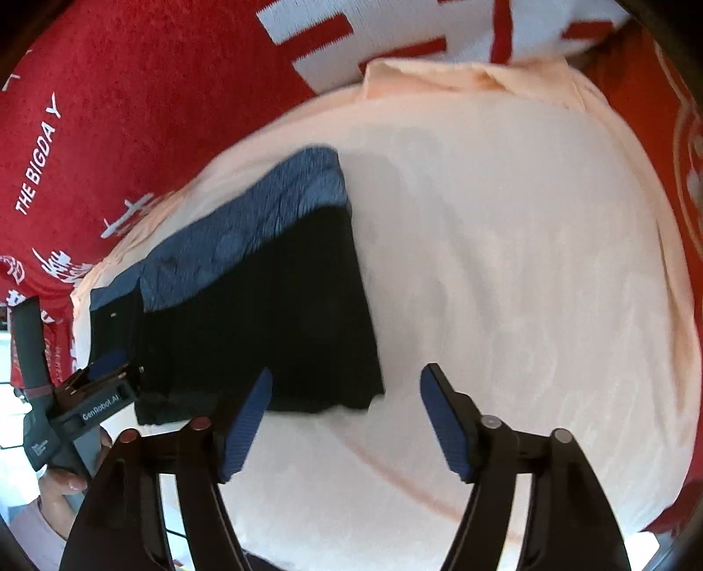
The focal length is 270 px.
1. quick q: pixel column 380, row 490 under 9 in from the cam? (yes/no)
yes
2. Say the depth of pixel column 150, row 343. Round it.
21 cm
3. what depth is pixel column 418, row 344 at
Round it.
14 cm
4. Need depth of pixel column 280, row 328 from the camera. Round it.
16 cm
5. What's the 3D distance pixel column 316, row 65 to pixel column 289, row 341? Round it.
19 cm
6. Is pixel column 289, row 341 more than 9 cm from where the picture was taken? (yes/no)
yes
